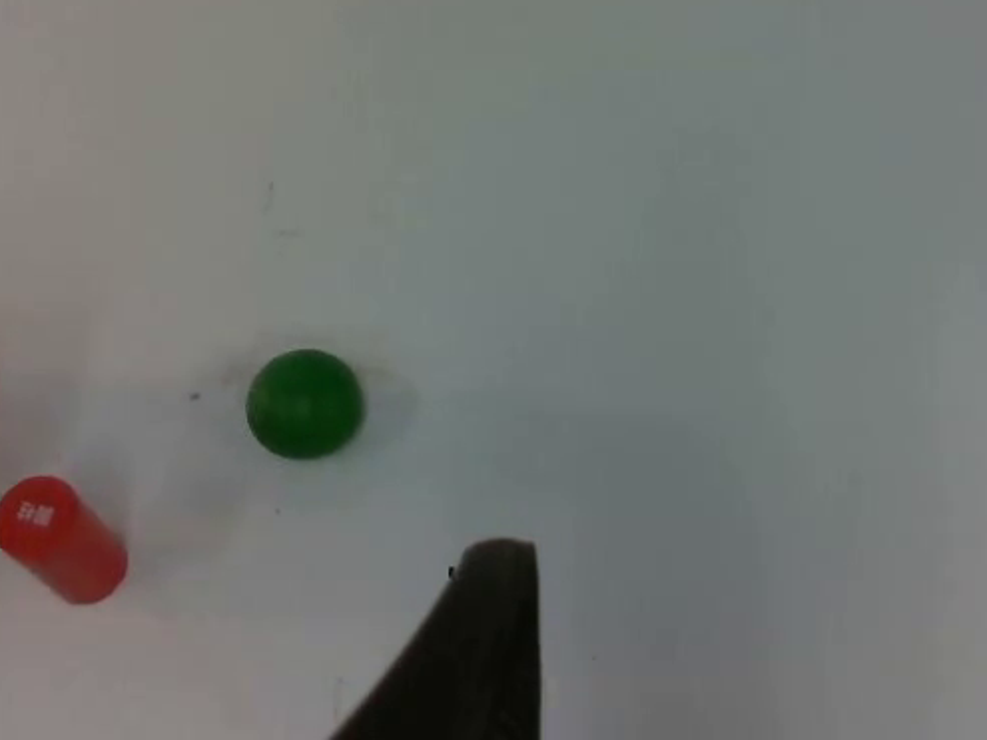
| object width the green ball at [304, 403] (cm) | 4.5 |
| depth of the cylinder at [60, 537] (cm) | 41.0 |
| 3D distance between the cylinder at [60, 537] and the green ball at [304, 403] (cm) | 9.5 |
